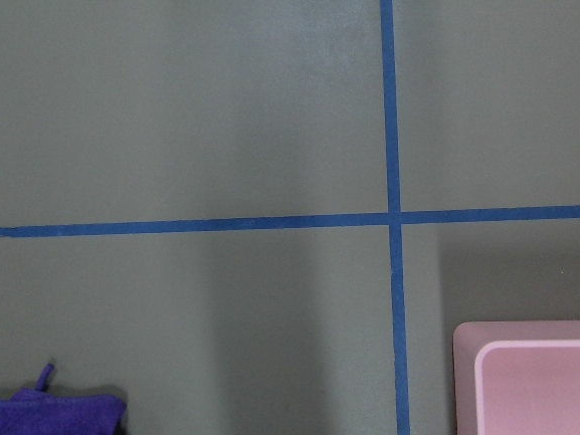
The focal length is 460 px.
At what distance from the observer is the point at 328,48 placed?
385mm

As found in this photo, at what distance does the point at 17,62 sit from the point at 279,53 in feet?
0.789

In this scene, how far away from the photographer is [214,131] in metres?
0.397

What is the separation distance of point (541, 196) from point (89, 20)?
0.412 metres

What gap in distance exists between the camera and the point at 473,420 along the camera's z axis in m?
0.278

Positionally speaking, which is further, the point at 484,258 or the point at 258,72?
the point at 258,72

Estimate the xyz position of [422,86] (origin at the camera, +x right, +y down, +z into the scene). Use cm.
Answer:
(10.8, -10.7, 37.5)

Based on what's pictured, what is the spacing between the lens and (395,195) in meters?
0.376

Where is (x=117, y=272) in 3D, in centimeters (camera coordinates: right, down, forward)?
(-14.9, 4.8, 40.6)

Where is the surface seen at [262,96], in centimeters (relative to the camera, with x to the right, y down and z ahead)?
(-2.3, -10.2, 39.2)

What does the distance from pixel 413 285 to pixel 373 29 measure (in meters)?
0.213

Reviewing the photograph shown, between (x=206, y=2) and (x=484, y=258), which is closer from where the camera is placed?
(x=484, y=258)

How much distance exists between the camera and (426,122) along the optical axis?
0.374 meters

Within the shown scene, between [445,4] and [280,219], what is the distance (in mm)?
222

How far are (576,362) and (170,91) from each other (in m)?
0.392

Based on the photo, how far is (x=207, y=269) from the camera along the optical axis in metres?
0.395

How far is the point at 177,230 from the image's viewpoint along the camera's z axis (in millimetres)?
399

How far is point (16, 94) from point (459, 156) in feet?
1.285

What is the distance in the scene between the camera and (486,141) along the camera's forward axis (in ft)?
1.205

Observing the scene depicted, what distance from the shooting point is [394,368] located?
1.223ft

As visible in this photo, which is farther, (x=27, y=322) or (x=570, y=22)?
(x=27, y=322)
